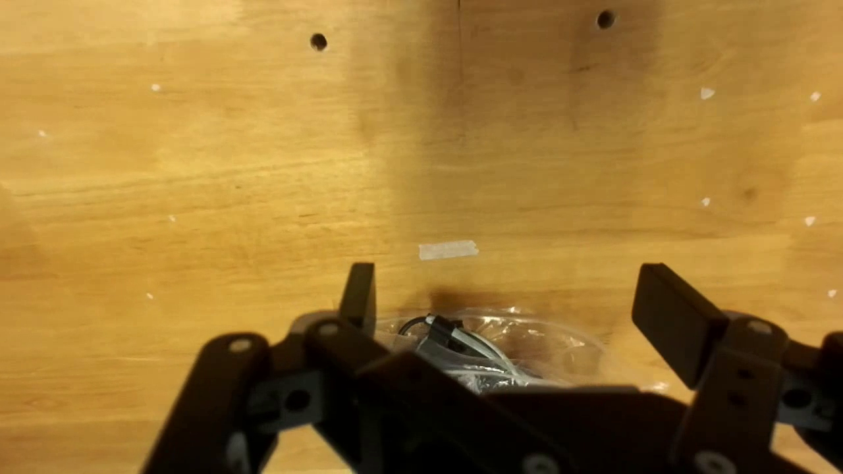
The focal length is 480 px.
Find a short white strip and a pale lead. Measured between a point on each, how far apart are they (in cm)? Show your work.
Short white strip: at (448, 249), depth ≈ 33.2 cm
Pale lead: at (490, 349), depth ≈ 33.3 cm
Offset across the image ≈ 7.4 cm
Depth offset = 33.3 − 33.2 = 0.1 cm
Distance = √(offset across the image² + depth offset²) = √(7.4² + 0.1²) = 7.4 cm
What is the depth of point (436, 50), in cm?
26.9
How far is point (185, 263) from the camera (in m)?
0.344
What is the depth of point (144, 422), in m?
0.425
